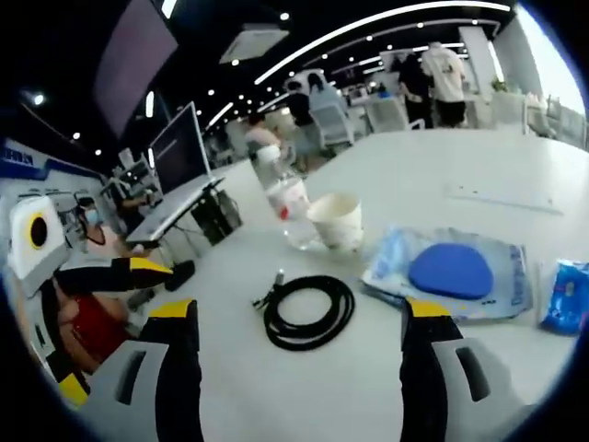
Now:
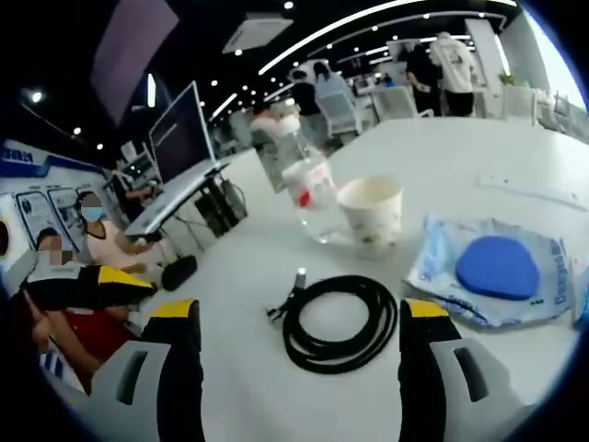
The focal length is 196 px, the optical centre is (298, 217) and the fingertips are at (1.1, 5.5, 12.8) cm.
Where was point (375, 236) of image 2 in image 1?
[338, 244]
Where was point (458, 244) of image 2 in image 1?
[414, 250]
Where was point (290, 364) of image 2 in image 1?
[270, 344]
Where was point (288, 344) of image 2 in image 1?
[268, 329]
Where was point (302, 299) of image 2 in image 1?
[280, 293]
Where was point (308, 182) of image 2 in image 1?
[286, 200]
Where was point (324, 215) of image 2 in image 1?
[302, 226]
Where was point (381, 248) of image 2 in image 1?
[343, 253]
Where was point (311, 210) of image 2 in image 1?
[289, 222]
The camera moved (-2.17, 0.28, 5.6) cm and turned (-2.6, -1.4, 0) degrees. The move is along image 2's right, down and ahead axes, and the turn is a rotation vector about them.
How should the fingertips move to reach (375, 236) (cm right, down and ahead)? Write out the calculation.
Match in image 1: (338, 244)
Lens distortion: too large to triangulate
Depth by eye ≈ 18.8 cm
Right of the camera ≈ 7.9 cm
Down from the camera ≈ 1.9 cm
Offset = (right, down, depth) - fingertips = (7.9, 1.9, 18.8) - (1.1, 5.5, 12.8) = (6.8, -3.6, 6.0) cm
Would closing now pinch that exact spot? no
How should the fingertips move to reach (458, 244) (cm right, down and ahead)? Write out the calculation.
Match in image 1: (414, 250)
Lens distortion: too large to triangulate
Depth by eye ≈ 16.0 cm
Right of the camera ≈ 17.6 cm
Down from the camera ≈ 3.0 cm
Offset = (right, down, depth) - fingertips = (17.6, 3.0, 16.0) - (1.1, 5.5, 12.8) = (16.5, -2.5, 3.2) cm
Would closing now pinch that exact spot? no
